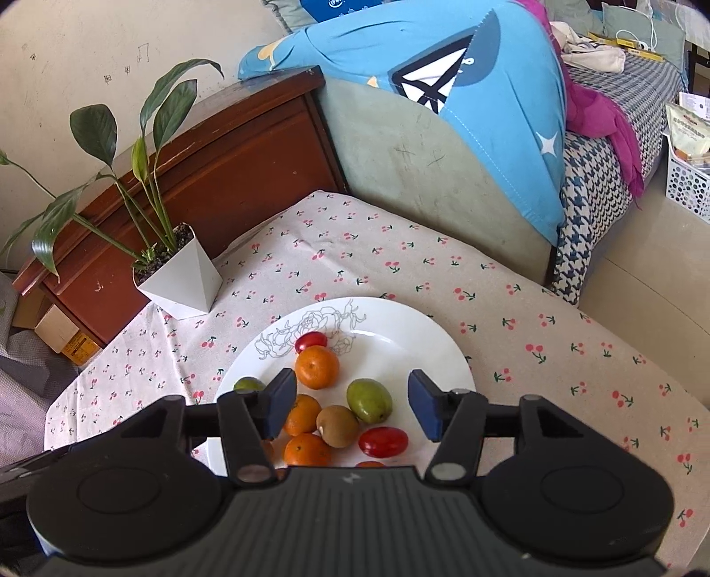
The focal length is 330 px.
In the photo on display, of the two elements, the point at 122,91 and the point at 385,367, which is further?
the point at 122,91

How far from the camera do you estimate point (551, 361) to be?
205 millimetres

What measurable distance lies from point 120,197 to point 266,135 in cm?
20.5

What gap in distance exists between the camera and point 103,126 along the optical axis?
0.270m

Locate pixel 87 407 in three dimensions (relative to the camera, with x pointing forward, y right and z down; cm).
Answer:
(32.0, -35.2, 14.6)

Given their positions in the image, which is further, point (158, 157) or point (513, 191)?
point (158, 157)

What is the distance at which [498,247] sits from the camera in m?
0.318

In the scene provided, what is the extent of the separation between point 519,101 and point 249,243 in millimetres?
371

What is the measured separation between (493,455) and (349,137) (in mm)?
412

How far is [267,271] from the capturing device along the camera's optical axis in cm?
38.6

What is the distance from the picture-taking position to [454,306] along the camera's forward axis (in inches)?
10.37

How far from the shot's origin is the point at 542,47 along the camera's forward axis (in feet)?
0.527

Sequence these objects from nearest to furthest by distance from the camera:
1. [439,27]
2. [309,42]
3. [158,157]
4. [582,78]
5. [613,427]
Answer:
[613,427] → [439,27] → [158,157] → [309,42] → [582,78]

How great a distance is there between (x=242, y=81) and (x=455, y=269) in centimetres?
63.2

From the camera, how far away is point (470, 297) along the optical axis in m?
0.264

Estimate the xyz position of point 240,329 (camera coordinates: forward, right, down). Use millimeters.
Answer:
(333, -115, 33)

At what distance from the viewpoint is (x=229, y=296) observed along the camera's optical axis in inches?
14.96
